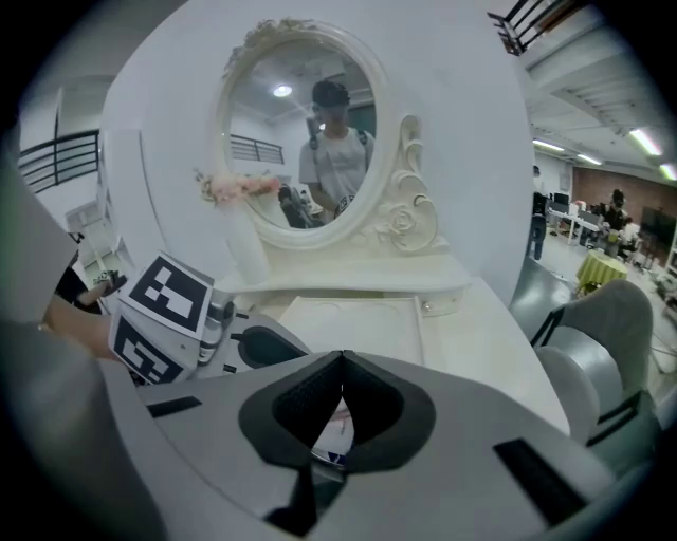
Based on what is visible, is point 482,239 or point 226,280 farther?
point 226,280

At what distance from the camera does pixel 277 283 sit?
0.40 m

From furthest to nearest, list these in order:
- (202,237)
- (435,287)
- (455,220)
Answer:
1. (202,237)
2. (455,220)
3. (435,287)

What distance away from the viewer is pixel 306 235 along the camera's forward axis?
0.42m

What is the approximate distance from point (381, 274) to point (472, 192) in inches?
11.40

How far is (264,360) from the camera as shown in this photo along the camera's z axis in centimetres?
14.5

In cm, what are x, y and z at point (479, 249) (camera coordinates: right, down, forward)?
(35.4, -5.9, 33.6)

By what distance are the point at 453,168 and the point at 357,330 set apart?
387mm

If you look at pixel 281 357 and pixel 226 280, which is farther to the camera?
pixel 226 280

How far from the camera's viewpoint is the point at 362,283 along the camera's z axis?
323 mm

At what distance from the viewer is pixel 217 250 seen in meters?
0.60

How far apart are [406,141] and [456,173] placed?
13.1 centimetres

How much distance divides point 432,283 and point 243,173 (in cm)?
53.0

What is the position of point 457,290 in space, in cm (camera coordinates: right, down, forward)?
(22.3, 3.3, 27.0)

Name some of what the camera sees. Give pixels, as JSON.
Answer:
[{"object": "white scrap", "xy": [335, 443]}]

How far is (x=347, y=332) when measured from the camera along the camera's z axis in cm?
23.9

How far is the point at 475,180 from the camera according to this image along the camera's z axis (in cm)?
27.1

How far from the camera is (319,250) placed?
1.419 feet
